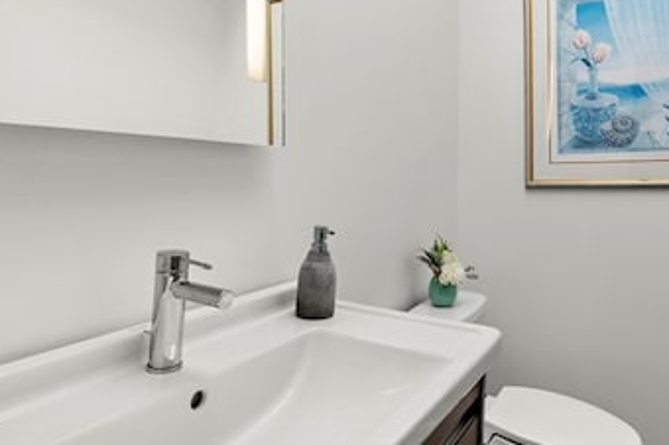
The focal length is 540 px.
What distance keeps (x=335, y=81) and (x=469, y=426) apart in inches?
32.9

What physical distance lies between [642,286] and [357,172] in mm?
1047

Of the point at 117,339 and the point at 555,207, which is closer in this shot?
the point at 117,339

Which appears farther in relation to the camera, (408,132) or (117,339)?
(408,132)

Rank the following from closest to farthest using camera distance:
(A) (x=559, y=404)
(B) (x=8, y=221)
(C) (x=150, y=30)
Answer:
(B) (x=8, y=221)
(C) (x=150, y=30)
(A) (x=559, y=404)

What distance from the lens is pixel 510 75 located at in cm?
189

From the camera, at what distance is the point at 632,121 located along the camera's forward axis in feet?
5.37

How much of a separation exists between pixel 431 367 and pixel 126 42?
27.3 inches

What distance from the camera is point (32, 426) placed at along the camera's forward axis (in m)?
0.69

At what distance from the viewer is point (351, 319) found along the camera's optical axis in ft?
3.53

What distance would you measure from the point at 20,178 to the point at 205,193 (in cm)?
31

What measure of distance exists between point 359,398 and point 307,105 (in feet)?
2.17

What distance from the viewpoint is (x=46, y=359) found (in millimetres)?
769

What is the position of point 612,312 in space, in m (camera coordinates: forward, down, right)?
(1.75, 0.31, 0.95)

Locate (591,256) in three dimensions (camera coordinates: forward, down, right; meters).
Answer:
(1.77, 0.12, 0.89)

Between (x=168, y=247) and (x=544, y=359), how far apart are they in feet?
4.80

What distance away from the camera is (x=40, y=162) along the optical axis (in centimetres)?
79

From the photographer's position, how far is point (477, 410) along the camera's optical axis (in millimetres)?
967

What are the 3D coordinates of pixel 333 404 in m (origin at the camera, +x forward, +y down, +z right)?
(0.92, 0.29, 0.01)

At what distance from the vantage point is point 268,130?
111 cm

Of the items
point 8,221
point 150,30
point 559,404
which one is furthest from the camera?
point 559,404

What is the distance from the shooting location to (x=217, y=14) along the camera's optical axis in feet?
3.36
